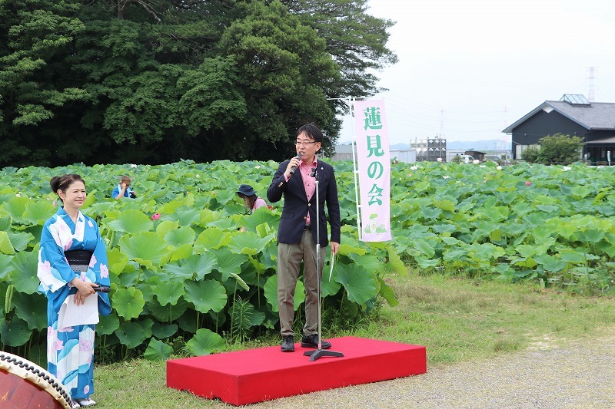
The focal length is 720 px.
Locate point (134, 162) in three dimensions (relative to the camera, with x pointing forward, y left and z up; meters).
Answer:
(29.25, 7.02, 1.71)

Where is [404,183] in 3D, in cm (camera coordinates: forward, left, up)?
(1567, -211, 45)

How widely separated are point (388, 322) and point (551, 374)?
6.12ft

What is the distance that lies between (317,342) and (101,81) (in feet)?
85.6

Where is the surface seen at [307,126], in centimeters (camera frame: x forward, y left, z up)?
(436, 0, 47)

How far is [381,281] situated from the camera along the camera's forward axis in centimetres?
622

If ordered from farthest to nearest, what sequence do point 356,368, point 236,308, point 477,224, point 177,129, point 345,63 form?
1. point 345,63
2. point 177,129
3. point 477,224
4. point 236,308
5. point 356,368

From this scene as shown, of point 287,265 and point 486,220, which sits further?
point 486,220

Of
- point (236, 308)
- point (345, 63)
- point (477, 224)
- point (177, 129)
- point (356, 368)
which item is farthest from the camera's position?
point (345, 63)

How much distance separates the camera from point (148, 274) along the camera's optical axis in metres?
5.38

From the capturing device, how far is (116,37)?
27.2 metres

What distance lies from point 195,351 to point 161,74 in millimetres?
24012

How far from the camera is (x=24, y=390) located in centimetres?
254

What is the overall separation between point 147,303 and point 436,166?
1482cm

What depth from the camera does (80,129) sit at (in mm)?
29656

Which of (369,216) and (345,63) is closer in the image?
(369,216)

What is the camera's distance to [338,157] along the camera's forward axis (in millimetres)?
41750

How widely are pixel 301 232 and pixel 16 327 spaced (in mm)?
2061

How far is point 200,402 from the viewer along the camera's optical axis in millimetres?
4004

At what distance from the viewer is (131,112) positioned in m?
27.3

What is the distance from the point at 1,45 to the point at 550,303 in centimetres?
2524

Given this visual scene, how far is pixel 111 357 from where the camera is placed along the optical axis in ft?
16.6
